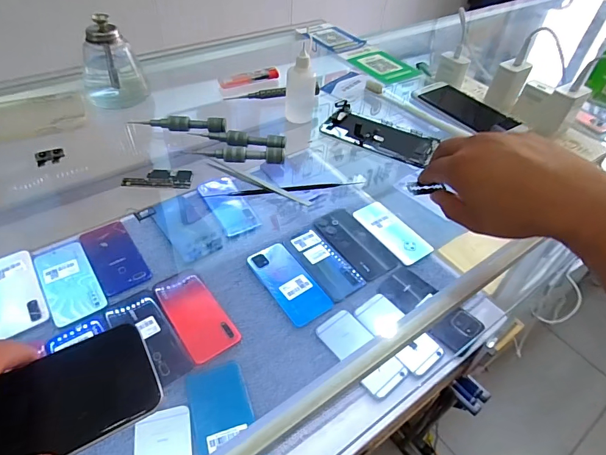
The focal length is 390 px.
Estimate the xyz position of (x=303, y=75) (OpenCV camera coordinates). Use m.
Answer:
(0.000, -0.176, 0.456)

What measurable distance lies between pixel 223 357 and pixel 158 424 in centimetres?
11.4

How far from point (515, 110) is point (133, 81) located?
50.8 centimetres

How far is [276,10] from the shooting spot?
1563 mm

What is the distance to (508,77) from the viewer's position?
0.53 m

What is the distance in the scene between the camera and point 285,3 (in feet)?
5.13

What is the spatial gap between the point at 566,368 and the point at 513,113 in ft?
2.94

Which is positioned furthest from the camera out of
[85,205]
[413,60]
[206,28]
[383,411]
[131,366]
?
[413,60]

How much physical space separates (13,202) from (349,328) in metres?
0.66

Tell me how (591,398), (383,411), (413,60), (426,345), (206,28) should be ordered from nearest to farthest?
(383,411) < (426,345) < (591,398) < (206,28) < (413,60)

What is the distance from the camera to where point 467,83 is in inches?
24.42

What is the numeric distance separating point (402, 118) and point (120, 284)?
19.58 inches

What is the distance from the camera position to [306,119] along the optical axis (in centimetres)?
48.7

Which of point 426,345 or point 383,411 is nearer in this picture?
point 383,411

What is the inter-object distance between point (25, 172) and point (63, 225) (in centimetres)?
12.9

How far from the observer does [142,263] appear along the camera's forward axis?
65.8 cm

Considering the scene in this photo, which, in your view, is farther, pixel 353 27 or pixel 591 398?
pixel 353 27

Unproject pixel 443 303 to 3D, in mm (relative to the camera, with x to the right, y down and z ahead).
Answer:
(118, 64, 331)

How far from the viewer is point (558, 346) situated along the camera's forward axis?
3.623 ft

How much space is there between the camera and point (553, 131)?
50.6 centimetres

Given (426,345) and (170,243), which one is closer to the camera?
(426,345)

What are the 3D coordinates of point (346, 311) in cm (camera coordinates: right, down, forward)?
(6.9, 13.2, 62.1)

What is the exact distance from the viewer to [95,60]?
1.547 ft
